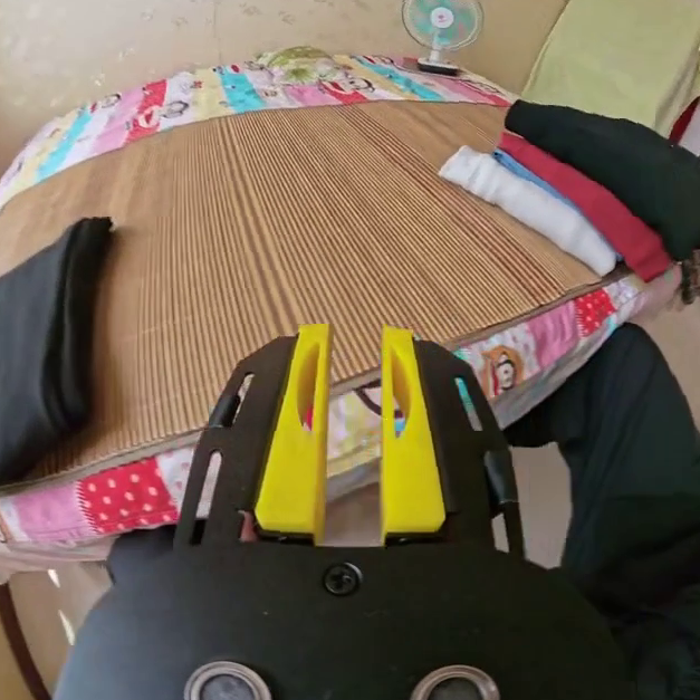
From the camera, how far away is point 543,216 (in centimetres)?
55.8

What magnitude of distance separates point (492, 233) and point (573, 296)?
20.1 centimetres

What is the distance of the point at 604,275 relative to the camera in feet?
1.754

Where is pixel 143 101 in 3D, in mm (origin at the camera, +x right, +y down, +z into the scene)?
(-1000, -1168, 1011)

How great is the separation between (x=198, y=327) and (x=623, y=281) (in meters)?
0.847

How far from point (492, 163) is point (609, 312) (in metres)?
0.405

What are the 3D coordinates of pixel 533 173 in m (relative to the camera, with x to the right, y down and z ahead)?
(0.404, -0.386, 0.556)

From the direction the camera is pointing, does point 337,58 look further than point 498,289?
Yes

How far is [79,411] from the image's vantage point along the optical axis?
0.292m

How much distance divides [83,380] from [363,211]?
21.43 inches

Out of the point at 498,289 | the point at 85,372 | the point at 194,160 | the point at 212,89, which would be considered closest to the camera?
the point at 85,372

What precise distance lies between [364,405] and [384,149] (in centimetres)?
70.9

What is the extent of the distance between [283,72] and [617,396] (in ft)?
5.862

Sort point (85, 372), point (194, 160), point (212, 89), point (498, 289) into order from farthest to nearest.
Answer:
point (212, 89) > point (194, 160) > point (498, 289) > point (85, 372)

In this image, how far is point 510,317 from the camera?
1.498 ft

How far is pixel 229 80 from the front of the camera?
1.107 m

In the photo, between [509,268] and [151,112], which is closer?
[509,268]

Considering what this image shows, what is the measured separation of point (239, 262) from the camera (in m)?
0.484

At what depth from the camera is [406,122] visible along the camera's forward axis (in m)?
0.867

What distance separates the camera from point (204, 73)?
3.946 feet

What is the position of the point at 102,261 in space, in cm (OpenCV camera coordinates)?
(-47.5, -16.2, 47.7)

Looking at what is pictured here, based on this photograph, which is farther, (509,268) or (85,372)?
(509,268)

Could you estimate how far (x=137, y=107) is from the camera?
0.963 m
